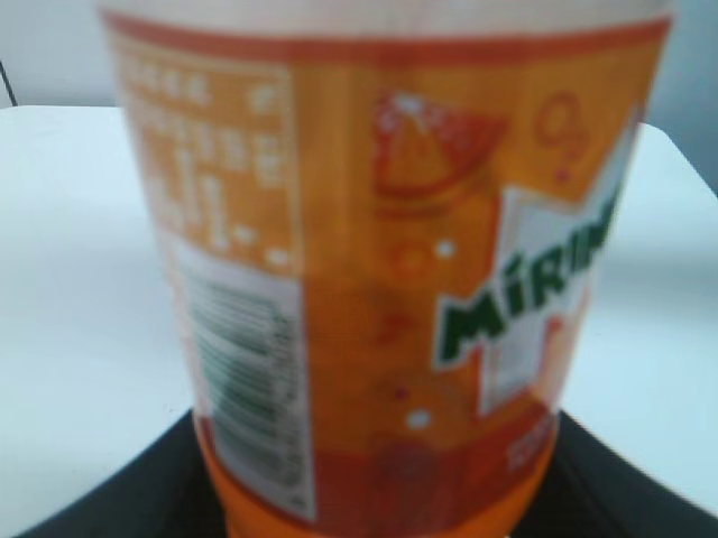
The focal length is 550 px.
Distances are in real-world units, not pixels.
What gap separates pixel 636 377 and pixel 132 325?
0.234m

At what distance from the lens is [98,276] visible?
0.311m

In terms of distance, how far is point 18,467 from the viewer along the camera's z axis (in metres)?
0.210

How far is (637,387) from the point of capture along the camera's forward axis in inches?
9.10

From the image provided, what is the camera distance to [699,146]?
501 millimetres

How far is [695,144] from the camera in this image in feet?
1.640

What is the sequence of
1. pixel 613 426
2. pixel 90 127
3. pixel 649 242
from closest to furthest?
pixel 613 426, pixel 649 242, pixel 90 127

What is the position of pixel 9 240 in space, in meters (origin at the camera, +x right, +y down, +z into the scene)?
(-0.215, -0.006, 0.343)

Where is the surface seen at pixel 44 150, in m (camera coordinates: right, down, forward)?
(-0.256, -0.081, 0.453)

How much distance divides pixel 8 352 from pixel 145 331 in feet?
0.202

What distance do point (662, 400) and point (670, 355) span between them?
0.028 m

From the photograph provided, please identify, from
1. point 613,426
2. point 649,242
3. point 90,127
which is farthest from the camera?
point 90,127

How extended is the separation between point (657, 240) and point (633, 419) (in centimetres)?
13.6

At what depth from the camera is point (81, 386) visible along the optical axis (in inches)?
9.62

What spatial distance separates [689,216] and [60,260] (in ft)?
1.224

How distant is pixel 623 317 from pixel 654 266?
0.164 ft

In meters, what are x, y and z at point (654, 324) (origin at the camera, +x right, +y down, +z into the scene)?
(0.139, 0.035, 0.261)

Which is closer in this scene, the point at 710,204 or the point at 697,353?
the point at 697,353

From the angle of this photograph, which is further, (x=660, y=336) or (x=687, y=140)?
(x=687, y=140)

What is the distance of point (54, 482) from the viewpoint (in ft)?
0.673

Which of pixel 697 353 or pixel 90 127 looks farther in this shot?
pixel 90 127

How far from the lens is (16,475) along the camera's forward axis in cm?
20.7

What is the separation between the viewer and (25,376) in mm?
250
